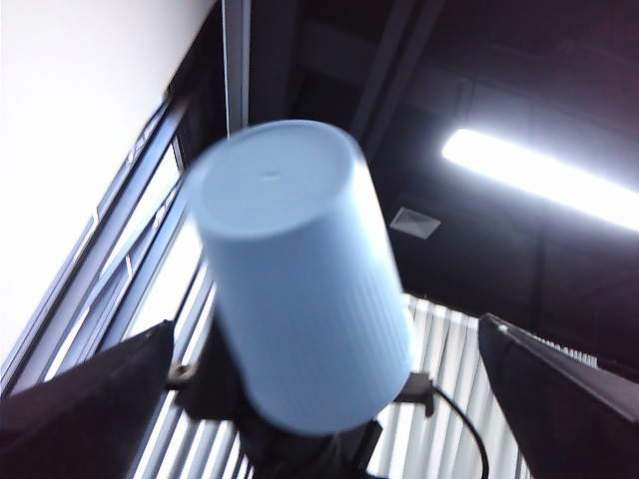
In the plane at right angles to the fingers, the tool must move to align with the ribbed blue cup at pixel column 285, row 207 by 1 cm to the left and 3 cm up.
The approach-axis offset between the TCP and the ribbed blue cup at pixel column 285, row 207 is 3 cm.
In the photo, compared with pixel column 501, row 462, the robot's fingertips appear higher.
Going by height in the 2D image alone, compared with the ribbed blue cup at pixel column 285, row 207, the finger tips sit lower.
